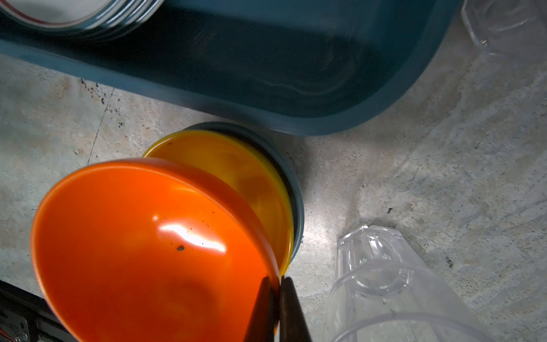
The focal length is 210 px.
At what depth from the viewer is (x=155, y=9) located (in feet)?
0.460

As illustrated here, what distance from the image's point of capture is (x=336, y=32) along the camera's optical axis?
0.142 m

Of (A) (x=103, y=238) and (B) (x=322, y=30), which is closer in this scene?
(A) (x=103, y=238)

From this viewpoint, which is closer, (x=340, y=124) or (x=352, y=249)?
(x=340, y=124)

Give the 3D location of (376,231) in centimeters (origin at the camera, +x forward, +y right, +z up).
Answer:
(16.9, 8.2, -4.5)

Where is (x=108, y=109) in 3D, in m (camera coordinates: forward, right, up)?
(0.205, -0.157, 0.055)

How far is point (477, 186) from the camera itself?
0.488ft

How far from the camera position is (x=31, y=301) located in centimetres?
31.0

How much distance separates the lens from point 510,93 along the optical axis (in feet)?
0.431

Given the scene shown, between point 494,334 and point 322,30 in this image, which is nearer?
point 322,30

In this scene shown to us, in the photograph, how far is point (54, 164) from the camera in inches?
9.36

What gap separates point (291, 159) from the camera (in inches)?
6.87

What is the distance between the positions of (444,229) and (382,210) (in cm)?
4.6

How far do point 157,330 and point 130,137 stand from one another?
159 millimetres

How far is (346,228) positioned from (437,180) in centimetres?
7.4

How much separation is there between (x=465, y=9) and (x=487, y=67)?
0.036 metres

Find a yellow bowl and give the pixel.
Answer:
(246,170)

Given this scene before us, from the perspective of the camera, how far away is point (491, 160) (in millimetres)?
143
